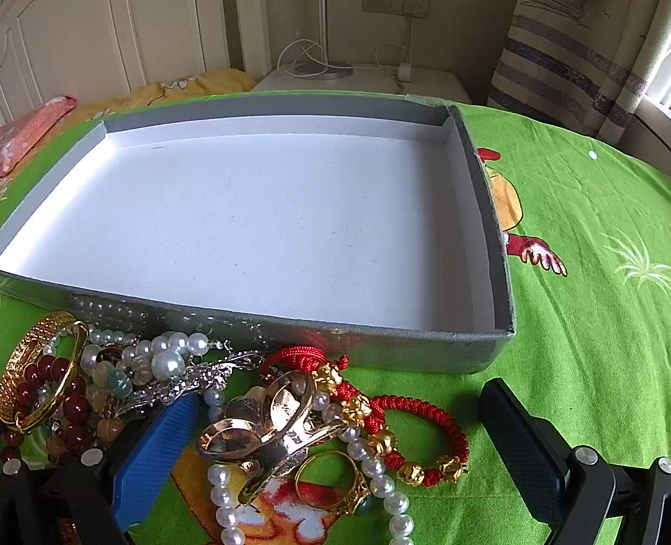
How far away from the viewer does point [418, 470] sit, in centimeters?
9.1
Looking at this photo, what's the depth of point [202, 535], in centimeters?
7.9
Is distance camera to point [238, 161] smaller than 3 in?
Nope.
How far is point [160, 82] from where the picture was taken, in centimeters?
79.7
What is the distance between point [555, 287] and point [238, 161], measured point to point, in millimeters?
200
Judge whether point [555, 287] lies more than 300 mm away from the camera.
Nope.
